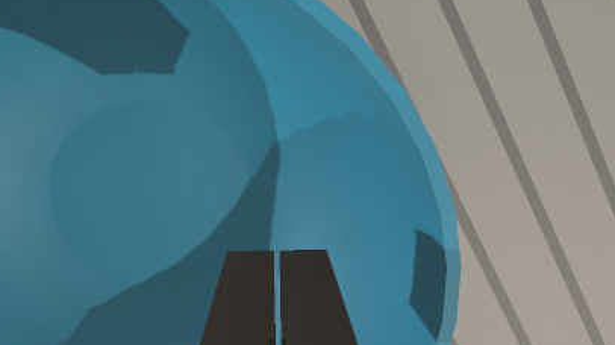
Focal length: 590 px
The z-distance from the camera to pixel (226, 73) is 157 mm.
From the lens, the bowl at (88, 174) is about 171 mm away.
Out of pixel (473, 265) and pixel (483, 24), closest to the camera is pixel (483, 24).
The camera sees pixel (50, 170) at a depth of 170 mm.
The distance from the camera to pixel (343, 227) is 163 mm.
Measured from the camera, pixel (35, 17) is 137 mm away.
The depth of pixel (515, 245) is 191 mm.
